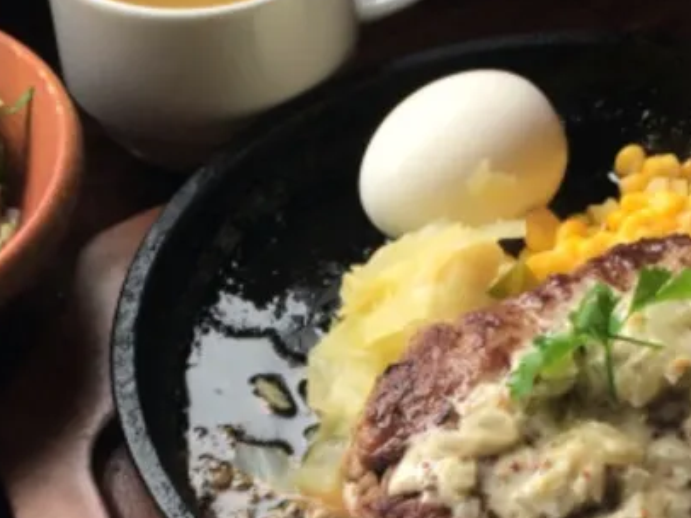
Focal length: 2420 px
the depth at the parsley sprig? around 58.0 cm
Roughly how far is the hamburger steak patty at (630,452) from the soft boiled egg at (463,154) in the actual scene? around 12.0 cm
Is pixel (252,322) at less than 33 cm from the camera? nope
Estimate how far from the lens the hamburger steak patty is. around 57.9 cm
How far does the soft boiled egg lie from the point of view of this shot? around 66.0 cm
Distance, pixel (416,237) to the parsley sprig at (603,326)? around 9.7 cm
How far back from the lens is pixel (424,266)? around 65.0 cm
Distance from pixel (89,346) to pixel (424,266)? around 9.4 cm
